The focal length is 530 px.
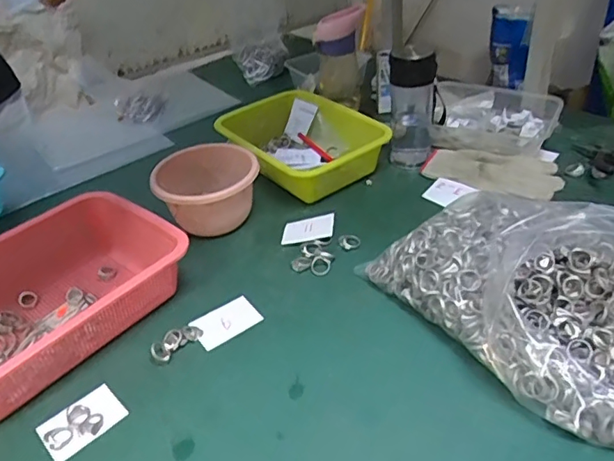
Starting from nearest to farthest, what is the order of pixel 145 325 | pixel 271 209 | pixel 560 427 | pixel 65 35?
pixel 560 427, pixel 145 325, pixel 271 209, pixel 65 35

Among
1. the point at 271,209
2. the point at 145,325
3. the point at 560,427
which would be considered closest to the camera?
the point at 560,427

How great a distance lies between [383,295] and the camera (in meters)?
0.644

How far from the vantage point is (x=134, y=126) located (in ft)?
3.803

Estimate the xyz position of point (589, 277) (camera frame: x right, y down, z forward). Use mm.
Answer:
(312, 52, 589)

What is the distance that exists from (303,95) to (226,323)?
522 millimetres

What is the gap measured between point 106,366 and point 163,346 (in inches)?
2.59

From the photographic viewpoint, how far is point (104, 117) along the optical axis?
118.3 centimetres

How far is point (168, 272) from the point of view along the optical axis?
2.153 ft

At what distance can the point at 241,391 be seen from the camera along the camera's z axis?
21.62 inches

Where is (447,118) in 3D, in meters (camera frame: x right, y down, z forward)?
(0.255, -0.203, 0.970)

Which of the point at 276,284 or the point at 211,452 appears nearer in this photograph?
the point at 211,452

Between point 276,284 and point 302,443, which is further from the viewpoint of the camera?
point 276,284

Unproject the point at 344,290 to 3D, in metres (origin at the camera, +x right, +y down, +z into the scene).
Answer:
(0.047, 0.075, 0.667)

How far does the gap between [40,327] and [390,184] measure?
0.552 metres

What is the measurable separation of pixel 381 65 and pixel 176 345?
700mm

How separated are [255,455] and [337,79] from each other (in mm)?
796

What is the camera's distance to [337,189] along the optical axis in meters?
0.802

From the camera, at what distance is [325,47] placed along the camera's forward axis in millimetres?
1041

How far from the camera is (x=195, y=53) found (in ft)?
8.669

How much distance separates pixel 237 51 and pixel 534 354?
109.9 centimetres

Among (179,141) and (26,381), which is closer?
(26,381)

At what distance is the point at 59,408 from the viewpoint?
1.843ft
